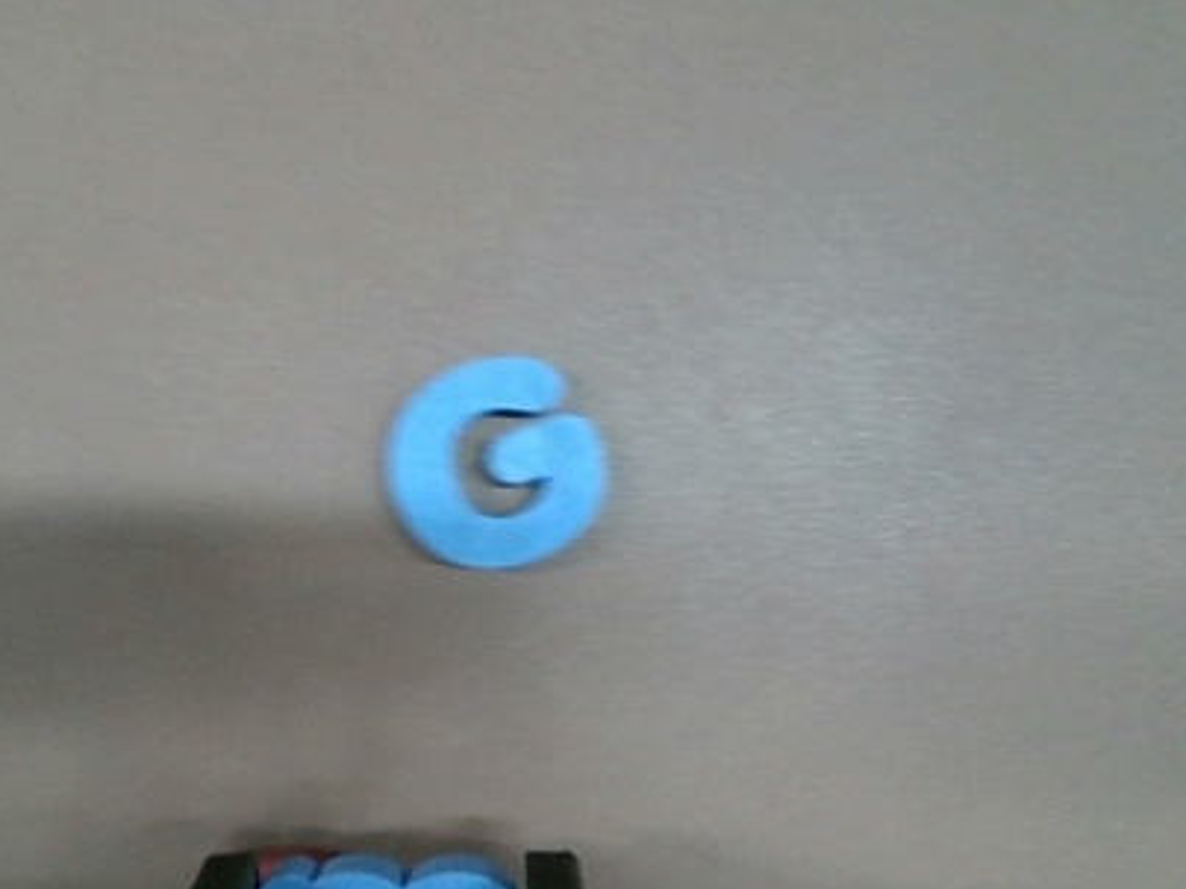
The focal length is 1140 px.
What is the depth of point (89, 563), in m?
0.18
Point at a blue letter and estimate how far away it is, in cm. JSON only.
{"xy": [554, 454], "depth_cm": 17.0}
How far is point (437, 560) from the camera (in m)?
0.18
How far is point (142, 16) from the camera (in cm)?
17.8
